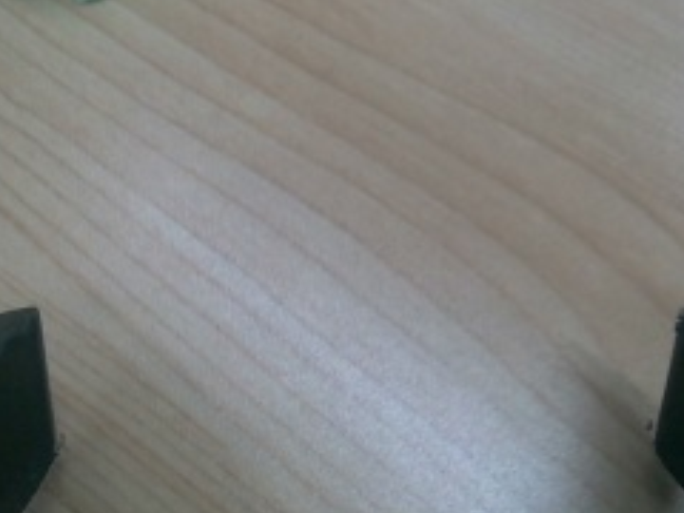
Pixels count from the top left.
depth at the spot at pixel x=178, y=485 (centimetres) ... 9.5
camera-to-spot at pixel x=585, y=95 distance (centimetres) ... 13.6
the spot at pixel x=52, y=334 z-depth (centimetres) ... 10.5
